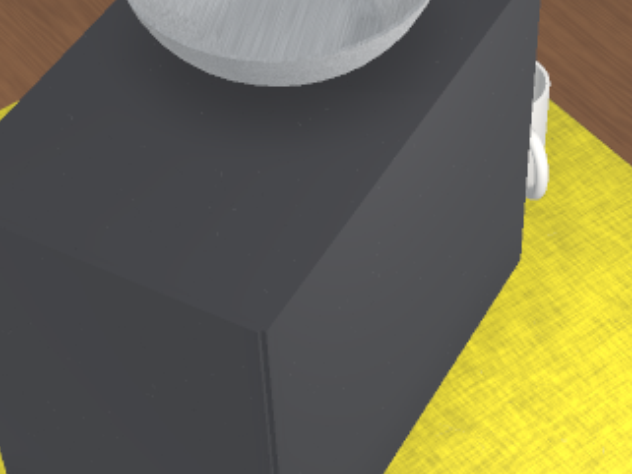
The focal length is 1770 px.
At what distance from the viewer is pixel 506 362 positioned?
1269mm

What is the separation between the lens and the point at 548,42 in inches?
101.65

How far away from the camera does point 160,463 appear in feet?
3.52

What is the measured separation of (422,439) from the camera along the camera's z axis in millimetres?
1225

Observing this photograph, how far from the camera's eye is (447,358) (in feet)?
4.10

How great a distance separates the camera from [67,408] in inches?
42.73

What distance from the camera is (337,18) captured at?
108.4 centimetres

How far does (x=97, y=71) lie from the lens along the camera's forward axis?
1065 millimetres

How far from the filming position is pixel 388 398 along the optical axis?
115.7 centimetres

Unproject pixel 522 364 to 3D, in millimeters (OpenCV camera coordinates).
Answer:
(148, 92, 1267)
